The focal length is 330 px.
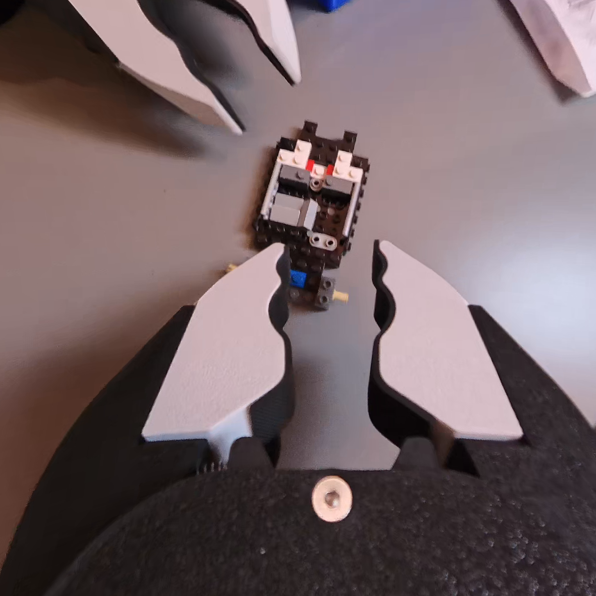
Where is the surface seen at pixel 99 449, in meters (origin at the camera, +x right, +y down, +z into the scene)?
(-0.035, 0.026, 0.067)

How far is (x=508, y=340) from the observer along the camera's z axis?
0.08 m

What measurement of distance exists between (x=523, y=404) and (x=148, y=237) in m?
0.19

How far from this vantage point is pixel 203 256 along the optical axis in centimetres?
18.9

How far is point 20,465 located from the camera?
0.18 metres

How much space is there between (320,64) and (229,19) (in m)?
0.07

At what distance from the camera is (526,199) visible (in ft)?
0.60

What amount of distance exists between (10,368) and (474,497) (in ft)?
0.71

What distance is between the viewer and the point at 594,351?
17.1 centimetres

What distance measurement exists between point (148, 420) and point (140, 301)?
0.430 ft

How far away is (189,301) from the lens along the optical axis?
0.19 metres

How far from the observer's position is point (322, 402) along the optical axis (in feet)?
0.58

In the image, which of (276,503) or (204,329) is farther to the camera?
(204,329)

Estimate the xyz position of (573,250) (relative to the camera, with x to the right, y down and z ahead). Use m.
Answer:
(0.164, -0.029, 0.177)

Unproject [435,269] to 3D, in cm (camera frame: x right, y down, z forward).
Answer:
(7.9, -1.8, 18.1)

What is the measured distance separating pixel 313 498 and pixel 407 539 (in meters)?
0.01

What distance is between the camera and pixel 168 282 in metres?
0.19

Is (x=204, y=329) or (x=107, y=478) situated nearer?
(x=107, y=478)

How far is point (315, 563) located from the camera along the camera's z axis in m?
0.05
